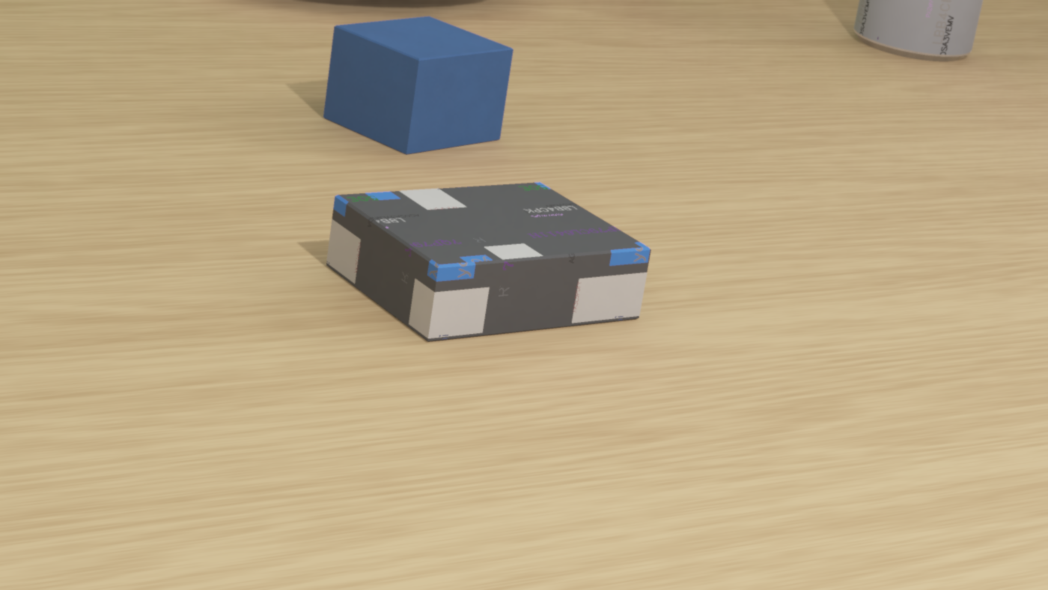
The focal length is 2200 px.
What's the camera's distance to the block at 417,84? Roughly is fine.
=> Approximately 35 inches.
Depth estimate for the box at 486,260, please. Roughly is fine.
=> Approximately 28 inches.
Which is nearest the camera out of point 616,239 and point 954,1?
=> Point 616,239.
